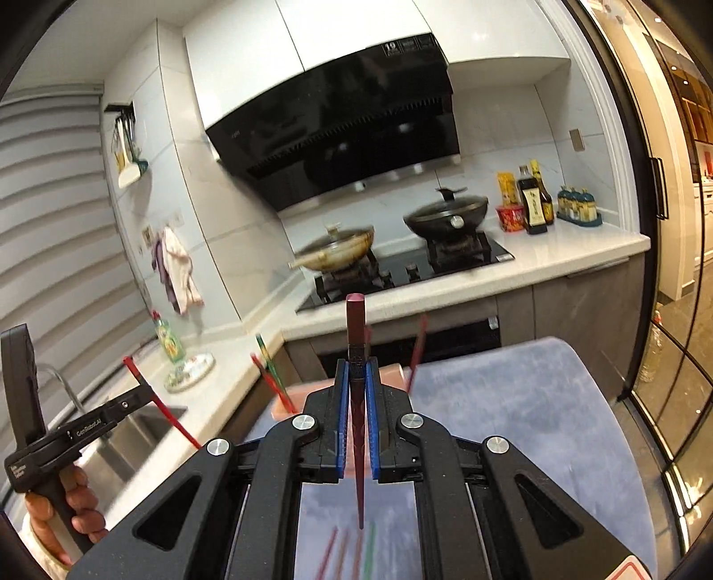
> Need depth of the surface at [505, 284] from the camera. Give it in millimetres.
684 millimetres
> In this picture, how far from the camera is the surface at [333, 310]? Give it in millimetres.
879 millimetres
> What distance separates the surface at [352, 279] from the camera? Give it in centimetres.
105.8 centimetres
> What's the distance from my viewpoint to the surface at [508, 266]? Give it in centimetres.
73.0 centimetres
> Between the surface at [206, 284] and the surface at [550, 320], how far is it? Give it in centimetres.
115.5 centimetres
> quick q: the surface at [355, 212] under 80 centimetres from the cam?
Nope
